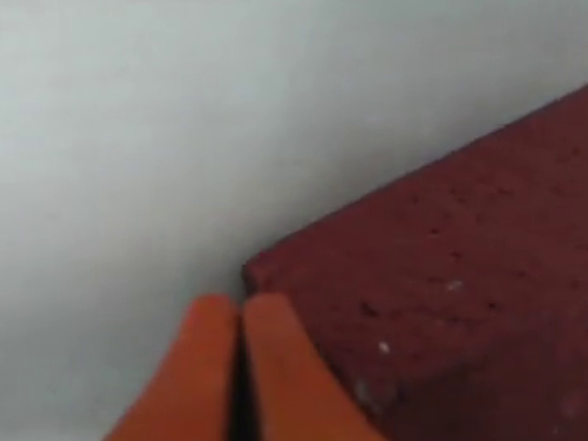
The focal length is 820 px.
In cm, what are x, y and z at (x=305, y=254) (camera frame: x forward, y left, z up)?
(13.4, -0.2, -0.5)

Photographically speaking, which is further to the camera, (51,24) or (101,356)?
(101,356)

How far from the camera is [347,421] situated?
8.5 centimetres

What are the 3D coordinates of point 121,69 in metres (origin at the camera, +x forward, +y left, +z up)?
(0.129, 0.028, 0.024)

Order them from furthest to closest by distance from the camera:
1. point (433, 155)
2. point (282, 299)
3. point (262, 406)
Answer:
point (433, 155) → point (282, 299) → point (262, 406)

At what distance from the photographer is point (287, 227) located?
15.0 centimetres

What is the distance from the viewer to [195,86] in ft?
0.442

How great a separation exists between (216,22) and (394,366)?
6.1 centimetres

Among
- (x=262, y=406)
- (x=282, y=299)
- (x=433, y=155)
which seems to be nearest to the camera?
(x=262, y=406)

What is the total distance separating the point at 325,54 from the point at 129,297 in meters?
0.054

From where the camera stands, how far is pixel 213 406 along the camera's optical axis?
88 mm

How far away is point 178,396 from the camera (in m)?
0.089

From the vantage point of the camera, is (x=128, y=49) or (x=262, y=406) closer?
(x=262, y=406)

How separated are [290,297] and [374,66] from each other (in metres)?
0.047

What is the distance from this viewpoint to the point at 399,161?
0.155 metres

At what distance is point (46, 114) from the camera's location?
126 mm

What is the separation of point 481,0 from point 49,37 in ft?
0.257

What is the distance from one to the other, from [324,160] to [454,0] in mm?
37

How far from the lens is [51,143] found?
0.420ft

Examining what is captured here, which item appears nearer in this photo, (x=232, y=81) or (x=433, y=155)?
(x=232, y=81)

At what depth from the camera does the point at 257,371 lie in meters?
0.095

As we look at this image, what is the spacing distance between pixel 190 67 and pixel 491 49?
0.059m

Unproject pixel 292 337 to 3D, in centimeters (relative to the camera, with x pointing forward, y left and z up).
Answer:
(10.3, 0.0, -1.4)
